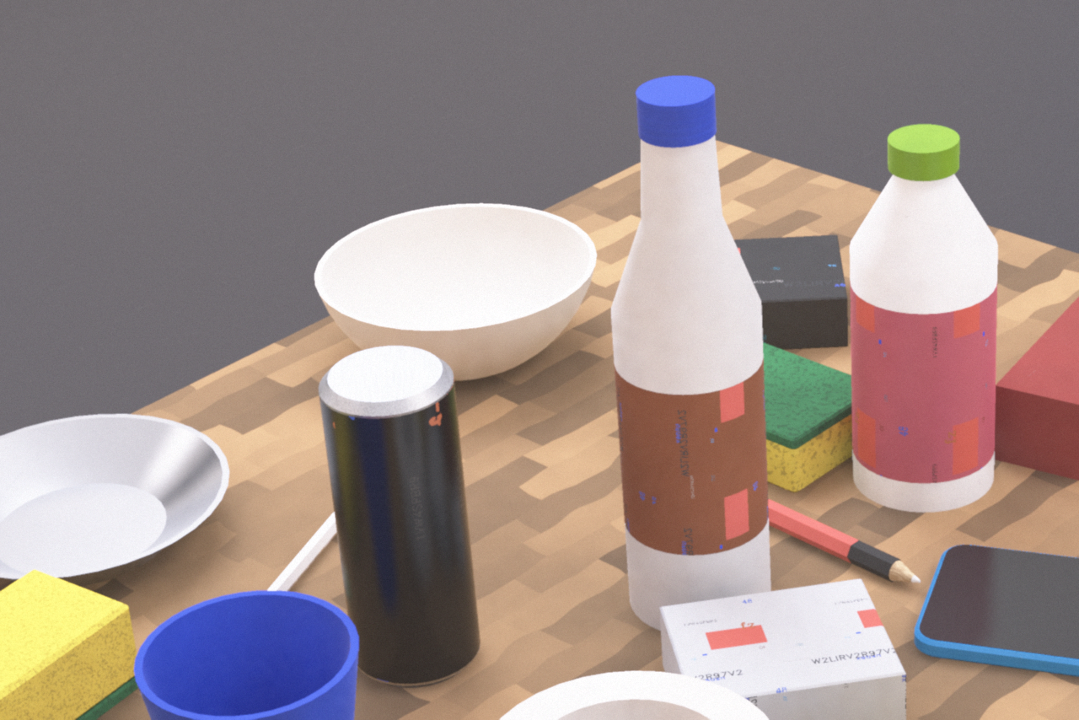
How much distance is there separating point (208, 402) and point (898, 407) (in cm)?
35.6

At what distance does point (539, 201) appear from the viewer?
114.09 inches

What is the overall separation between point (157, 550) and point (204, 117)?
7.074ft

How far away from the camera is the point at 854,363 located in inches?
43.56

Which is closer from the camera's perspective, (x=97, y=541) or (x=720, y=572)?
(x=720, y=572)

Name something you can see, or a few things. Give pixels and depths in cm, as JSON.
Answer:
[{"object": "box", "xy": [791, 652], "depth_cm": 97.7}, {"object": "bottle", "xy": [923, 333], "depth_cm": 107.0}]

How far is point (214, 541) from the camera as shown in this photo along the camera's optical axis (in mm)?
1134

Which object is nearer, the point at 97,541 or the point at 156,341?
the point at 97,541

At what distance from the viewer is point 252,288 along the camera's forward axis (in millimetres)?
2753

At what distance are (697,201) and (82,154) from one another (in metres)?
2.25

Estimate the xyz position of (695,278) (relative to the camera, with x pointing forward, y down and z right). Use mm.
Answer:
(973, -31, 60)

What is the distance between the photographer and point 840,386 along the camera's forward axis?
1.16 metres

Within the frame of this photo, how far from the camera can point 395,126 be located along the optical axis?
3.12 meters

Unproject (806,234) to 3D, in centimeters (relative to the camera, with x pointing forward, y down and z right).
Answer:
(136.6, -6.8, 14.5)

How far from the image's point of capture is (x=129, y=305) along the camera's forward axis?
2.74 m

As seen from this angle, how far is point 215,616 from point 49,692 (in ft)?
0.29

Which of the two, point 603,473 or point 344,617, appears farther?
point 603,473

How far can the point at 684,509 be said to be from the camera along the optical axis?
3.323ft
